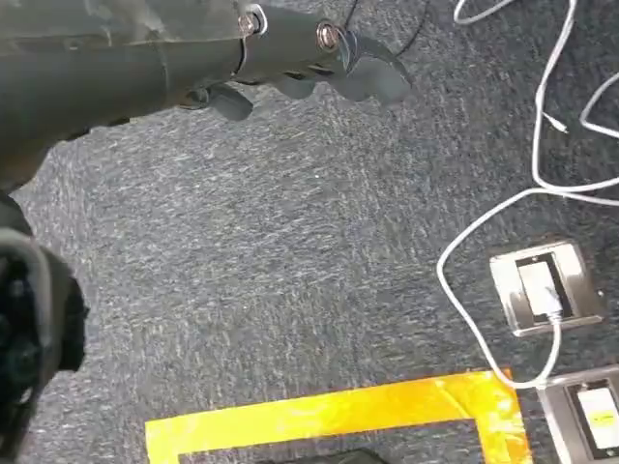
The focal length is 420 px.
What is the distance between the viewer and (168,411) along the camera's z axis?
0.685 meters

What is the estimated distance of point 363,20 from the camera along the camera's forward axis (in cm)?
69.1

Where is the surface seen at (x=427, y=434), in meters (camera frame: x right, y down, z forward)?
(0.160, 0.275, 0.556)

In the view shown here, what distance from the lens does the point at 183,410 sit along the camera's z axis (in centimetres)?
67.7

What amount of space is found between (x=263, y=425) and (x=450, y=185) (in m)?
0.458

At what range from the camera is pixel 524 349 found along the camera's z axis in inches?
21.06

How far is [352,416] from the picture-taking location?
1.932 ft

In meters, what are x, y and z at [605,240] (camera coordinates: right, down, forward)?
(0.388, 0.011, 0.532)

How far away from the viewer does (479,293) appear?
1.851ft

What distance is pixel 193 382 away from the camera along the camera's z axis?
0.678m

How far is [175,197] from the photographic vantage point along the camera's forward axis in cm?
74.0

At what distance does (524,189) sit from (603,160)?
0.105 meters

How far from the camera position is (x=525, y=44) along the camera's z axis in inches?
23.96

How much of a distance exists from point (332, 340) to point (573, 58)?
1.754 ft

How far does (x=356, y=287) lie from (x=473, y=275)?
0.165 metres

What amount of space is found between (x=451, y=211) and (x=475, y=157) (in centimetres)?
8.8

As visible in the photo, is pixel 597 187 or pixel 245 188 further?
pixel 245 188

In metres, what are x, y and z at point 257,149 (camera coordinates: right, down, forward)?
(-0.087, -0.140, 0.704)

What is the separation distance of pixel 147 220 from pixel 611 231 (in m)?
0.723

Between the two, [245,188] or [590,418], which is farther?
[245,188]
